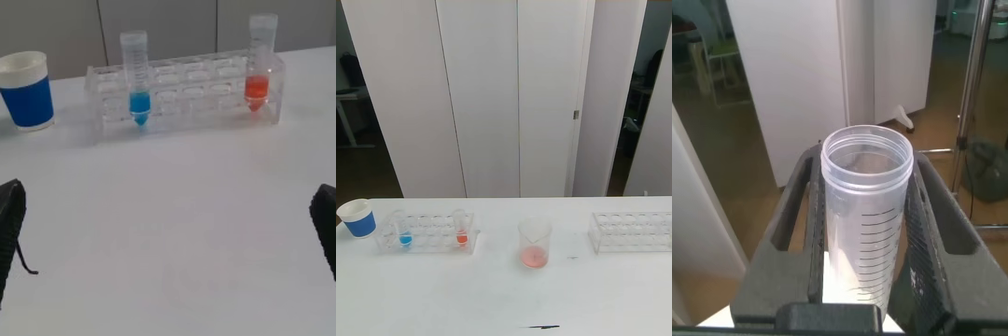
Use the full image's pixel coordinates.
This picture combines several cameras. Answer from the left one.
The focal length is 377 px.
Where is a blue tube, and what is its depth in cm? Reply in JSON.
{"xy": [138, 76], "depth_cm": 44.6}
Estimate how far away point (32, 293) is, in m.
0.316
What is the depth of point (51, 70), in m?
1.323
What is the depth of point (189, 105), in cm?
46.5
